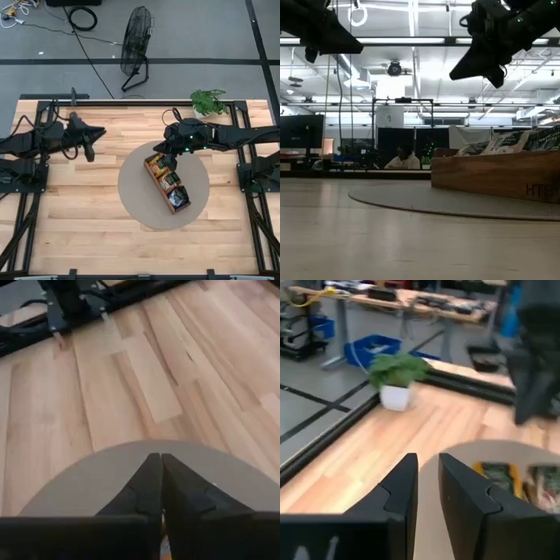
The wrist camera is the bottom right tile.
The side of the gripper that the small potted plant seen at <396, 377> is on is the left.
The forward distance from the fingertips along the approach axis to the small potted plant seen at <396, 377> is 44.2 centimetres.
